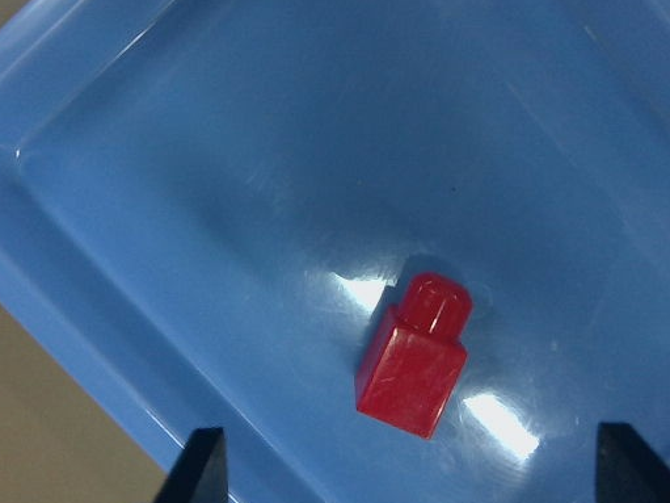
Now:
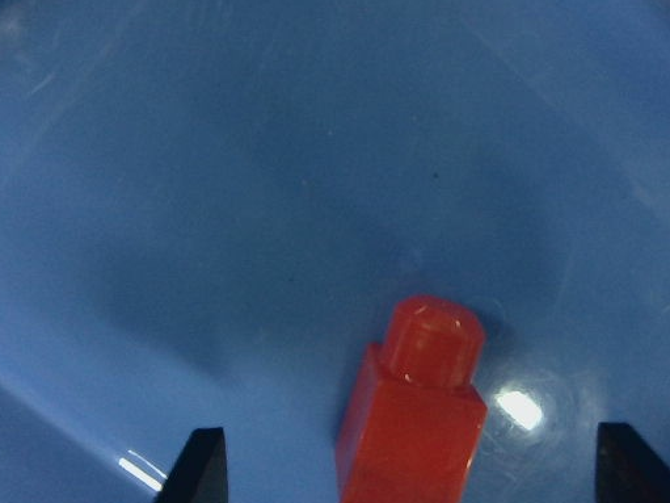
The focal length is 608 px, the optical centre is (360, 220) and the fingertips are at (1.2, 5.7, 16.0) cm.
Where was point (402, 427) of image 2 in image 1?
[407, 358]
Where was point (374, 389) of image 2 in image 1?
[389, 330]
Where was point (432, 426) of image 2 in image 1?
[427, 360]
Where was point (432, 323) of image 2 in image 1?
[436, 290]
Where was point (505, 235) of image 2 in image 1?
[499, 241]
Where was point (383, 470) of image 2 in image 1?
[389, 386]
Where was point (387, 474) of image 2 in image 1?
[391, 389]
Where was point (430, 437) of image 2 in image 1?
[425, 369]
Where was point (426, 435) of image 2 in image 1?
[423, 366]
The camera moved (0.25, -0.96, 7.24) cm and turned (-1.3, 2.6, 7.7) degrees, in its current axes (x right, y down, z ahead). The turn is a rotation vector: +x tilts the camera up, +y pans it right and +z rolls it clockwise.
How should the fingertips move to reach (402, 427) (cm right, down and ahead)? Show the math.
Same point in image 1: (407, 358)
Lens distortion: small
Without the rotation = (407, 358) rotated by (1.3, -2.6, -7.7) degrees = (396, 338)
Parallax in y = 338 − 427 = -89 px
Pixels from centre = 338 − 220 = 118 px
Depth = (focal length × move down − pixels from centre × move ahead) / parallax = (608 × (-0.96) − 118 × 7.24) / (-89) = (-583.68 − 854.32) / (-89) = -1438 / (-89) = 16.2 cm
Right of the camera = (x − centre x) × depth / focal length = (402 − 360) × 16.2 / 608 = 1.1 cm
Down from the camera = (y − centre y) × depth / focal length = (427 − 220) × 16.2 / 608 = 5.5 cm
From the fingertips = (right, down, depth) − fingertips = (1.1, 5.5, 16.2) − (1.2, 5.7, 16.0) = (-0.1, -0.2, 0.2) cm
Would closing now pinch that exact spot? yes
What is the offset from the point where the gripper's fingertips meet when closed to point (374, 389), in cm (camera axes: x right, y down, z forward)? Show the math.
Same point in image 1: (389, 330)
Lens distortion: small
Without the rotation = (389, 330) rotated by (1.3, -2.6, -7.7) degrees = (375, 313)
Parallax in y = 313 − 389 = -76 px
Pixels from centre = 313 − 220 = 93 px
Depth = (focal length × move down − pixels from centre × move ahead) / parallax = (608 × (-0.96) − 93 × 7.24) / (-76) = (-583.68 − 673.32) / (-76) = -1257 / (-76) = 16.5 cm
Right of the camera = (x − centre x) × depth / focal length = (374 − 360) × 16.5 / 608 = 0.4 cm
Down from the camera = (y − centre y) × depth / focal length = (389 − 220) × 16.5 / 608 = 4.6 cm
From the fingertips = (right, down, depth) − fingertips = (0.4, 4.6, 16.5) − (1.2, 5.7, 16.0) = (-0.8, -1.1, 0.5) cm
Would closing now pinch that exact spot? maybe
